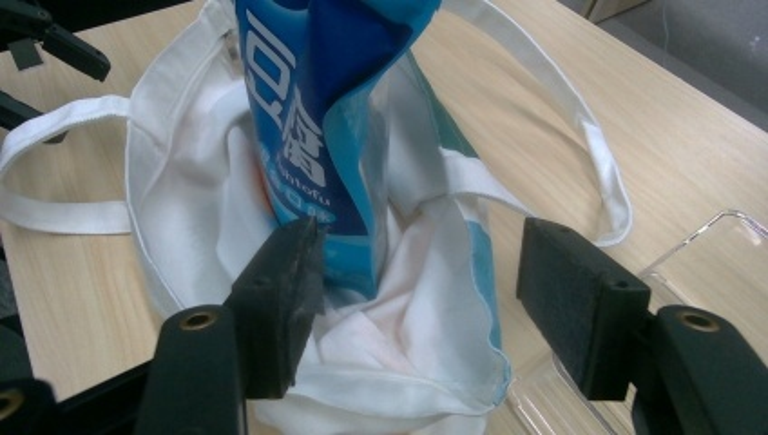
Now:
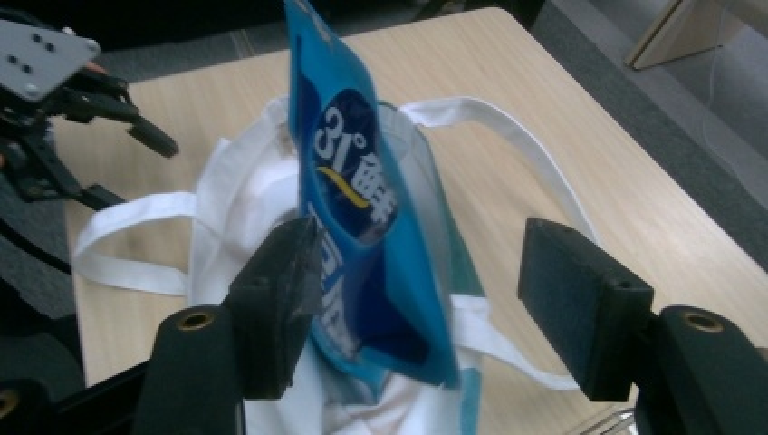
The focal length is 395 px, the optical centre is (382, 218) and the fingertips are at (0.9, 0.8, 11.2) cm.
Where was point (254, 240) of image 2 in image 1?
[208, 154]
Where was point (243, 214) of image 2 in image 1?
[194, 134]
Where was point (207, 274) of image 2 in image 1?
[153, 191]
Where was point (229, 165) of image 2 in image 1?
[168, 74]
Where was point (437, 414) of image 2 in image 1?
[446, 286]
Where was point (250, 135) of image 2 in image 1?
[189, 41]
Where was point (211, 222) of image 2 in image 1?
[152, 129]
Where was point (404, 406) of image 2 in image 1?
[407, 294]
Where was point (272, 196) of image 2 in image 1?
[222, 106]
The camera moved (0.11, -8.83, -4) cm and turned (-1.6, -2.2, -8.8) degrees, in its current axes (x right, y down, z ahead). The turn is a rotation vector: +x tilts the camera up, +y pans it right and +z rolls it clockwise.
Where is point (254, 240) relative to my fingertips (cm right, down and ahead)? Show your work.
Same point in image 1: (208, 154)
Lens distortion: small
Corrected for the turn = (208, 154) rotated by (1.6, 2.2, 8.8) degrees = (237, 119)
Shift in y = 119 − 240 = -121 px
Pixels from centre = 119 − 218 = -99 px
Depth = (focal length × move down − pixels from centre × move ahead) / shift = (395 × (-8.83) − (-99) × (-4)) / (-121) = (-3487.85 − 396) / (-121) = -3883.85 / (-121) = 32.1 cm
Right of the camera = (x − centre x) × depth / focal length = (254 − 382) × 32.1 / 395 = -10.4 cm
Down from the camera = (y − centre y) × depth / focal length = (240 − 218) × 32.1 / 395 = 1.8 cm
Offset = (right, down, depth) − fingertips = (-10.4, 1.8, 32.1) − (0.9, 0.8, 11.2) = (-11.3, 1.0, 20.9) cm
Between the fingers? no
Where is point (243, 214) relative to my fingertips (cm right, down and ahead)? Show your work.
Same point in image 1: (194, 134)
Lens distortion: small
Corrected for the turn = (194, 134) rotated by (1.6, 2.2, 8.8) degrees = (227, 97)
Shift in y = 97 − 214 = -117 px
Pixels from centre = 97 − 218 = -121 px
Depth = (focal length × move down − pixels from centre × move ahead) / shift = (395 × (-8.83) − (-121) × (-4)) / (-117) = (-3487.85 − 484) / (-117) = -3971.85 / (-117) = 33.9 cm
Right of the camera = (x − centre x) × depth / focal length = (243 − 382) × 33.9 / 395 = -11.9 cm
Down from the camera = (y − centre y) × depth / focal length = (214 − 218) × 33.9 / 395 = -0.3 cm
Offset = (right, down, depth) − fingertips = (-11.9, -0.3, 33.9) − (0.9, 0.8, 11.2) = (-12.8, -1.1, 22.7) cm
Between the fingers? no
